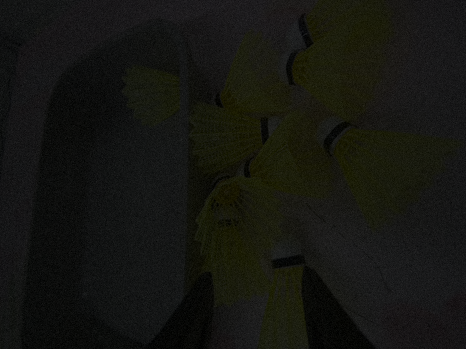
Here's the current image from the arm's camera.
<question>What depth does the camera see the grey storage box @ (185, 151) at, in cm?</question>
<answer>15.0</answer>
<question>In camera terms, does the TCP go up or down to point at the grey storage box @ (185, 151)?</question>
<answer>up</answer>
